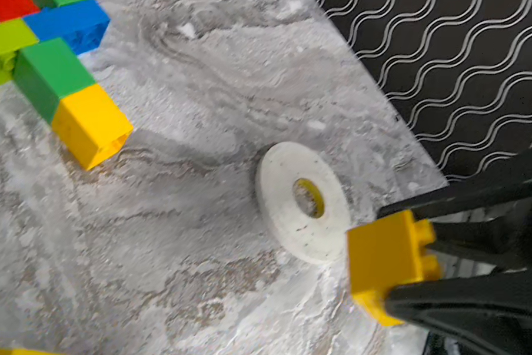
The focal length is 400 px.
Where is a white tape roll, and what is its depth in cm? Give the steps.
Position in the image: (294, 174)
Opposite edges: (278, 144), (327, 262)
Apparent size = √((327 - 278)² + (262 - 144)²) = 128 px
Physical size ≈ 12.0 cm
Distance = focal length × physical size / apparent size = 400 × 12.0 / 128 = 37.5 cm
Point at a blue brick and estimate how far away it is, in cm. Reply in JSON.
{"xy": [75, 22], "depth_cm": 28.3}
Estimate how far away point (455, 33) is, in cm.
57.0
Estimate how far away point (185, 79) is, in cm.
37.5
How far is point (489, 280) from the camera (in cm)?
13.9
